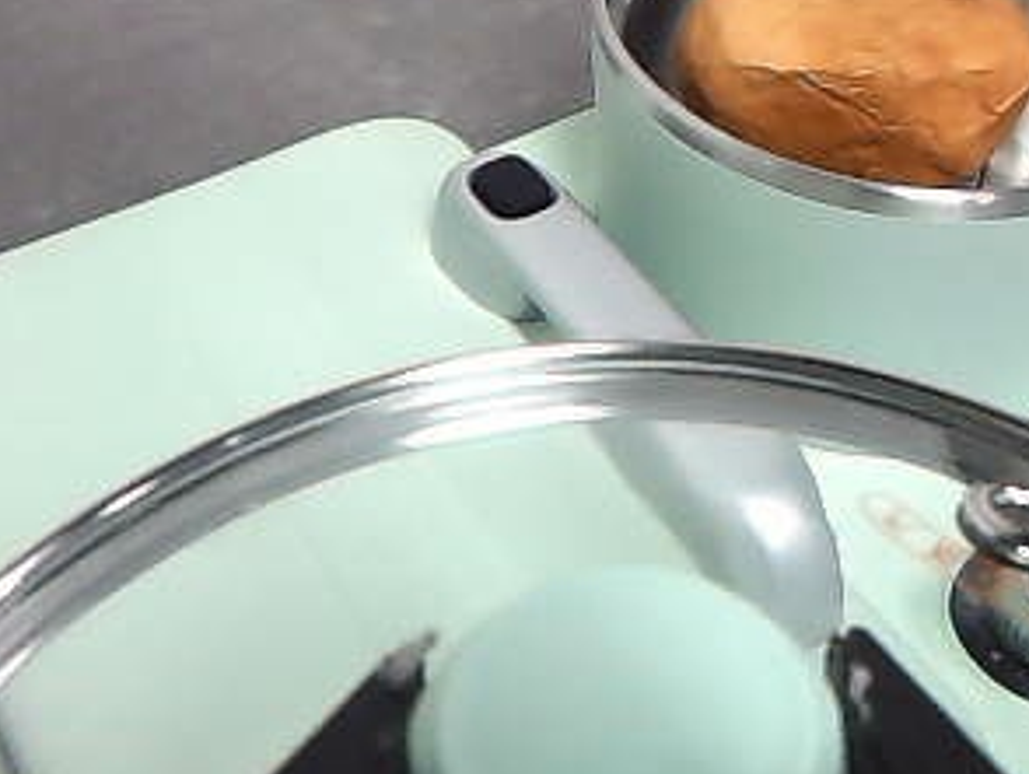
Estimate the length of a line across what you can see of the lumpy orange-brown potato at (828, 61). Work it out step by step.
True size ≈ 8.8 cm
Opposite edges: (681, 32), (1028, 101)
Apparent size = √((1028 - 681)² + (101 - 32)²) = 354 px
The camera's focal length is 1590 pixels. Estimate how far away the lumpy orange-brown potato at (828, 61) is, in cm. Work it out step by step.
Depth = focal length × true size / apparent size = 1590 × 8.8 / 354 = 39.5 cm
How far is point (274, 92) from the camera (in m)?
0.588
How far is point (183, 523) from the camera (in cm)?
17.0
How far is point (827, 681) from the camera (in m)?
0.111
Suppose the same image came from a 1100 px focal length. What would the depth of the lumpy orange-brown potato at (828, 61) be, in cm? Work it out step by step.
Depth = focal length × true size / apparent size = 1100 × 8.8 / 354 = 27.3 cm
